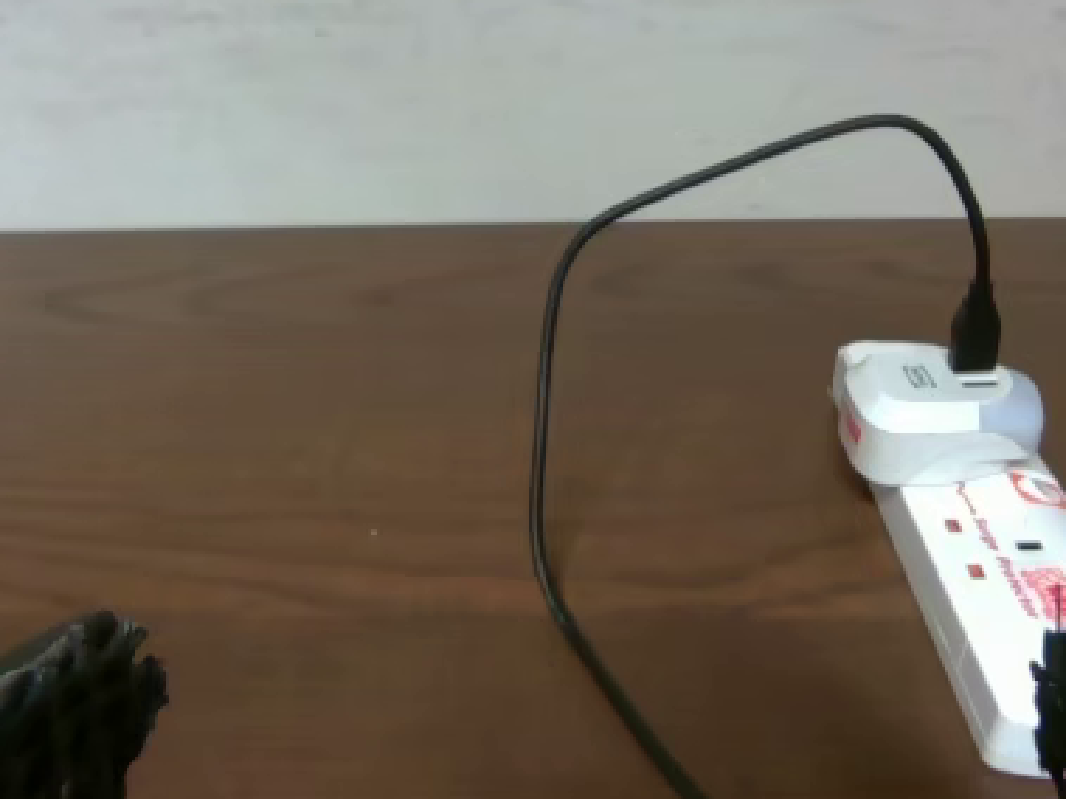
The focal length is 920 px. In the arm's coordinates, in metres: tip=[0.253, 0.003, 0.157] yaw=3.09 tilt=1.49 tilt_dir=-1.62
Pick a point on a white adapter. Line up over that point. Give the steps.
White adapter: at (938, 429)
Where the gripper would land: below the image
Gap right in the image ≈ 0.124 m
Gap up in the image ≈ 0.208 m
Image right, in the arm's axes = (cos(yaw), sin(yaw)) = (cos(3.09), sin(3.09)) = (-0.999, 0.052)
Image up, in the arm's axes = (-sin(yaw), cos(yaw)) = (-0.052, -0.999)
Move = gap right * image right + gap up * image up = 0.124 * (-0.999, 0.052) + 0.208 * (-0.052, -0.999) = (-0.135, -0.201) m
Target = tip + move = (0.253, 0.003) + (-0.135, -0.201) = (0.118, -0.198) m
Distance to move = sqrt((-0.135)^2 + (-0.201)^2) = 0.242 m
Lined up already (within 0.02 m)? 0.242 >= 0.02, so no
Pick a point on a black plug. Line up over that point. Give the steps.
Black plug: at (974, 333)
Where the gripper would land: below the image
Gap right in the image ≈ 0.143 m
Gap up in the image ≈ 0.234 m
Image right, in the arm's axes = (cos(yaw), sin(yaw)) = (cos(3.09), sin(3.09)) = (-0.999, 0.052)
Image up, in the arm's axes = (-sin(yaw), cos(yaw)) = (-0.052, -0.999)
Move = gap right * image right + gap up * image up = 0.143 * (-0.999, 0.052) + 0.234 * (-0.052, -0.999) = (-0.155, -0.226) m
Target = tip + move = (0.253, 0.003) + (-0.155, -0.226) = (0.098, -0.223) m
Distance to move = sqrt((-0.155)^2 + (-0.226)^2) = 0.274 m
Lined up already (within 0.02 m)? 0.274 >= 0.02, so no
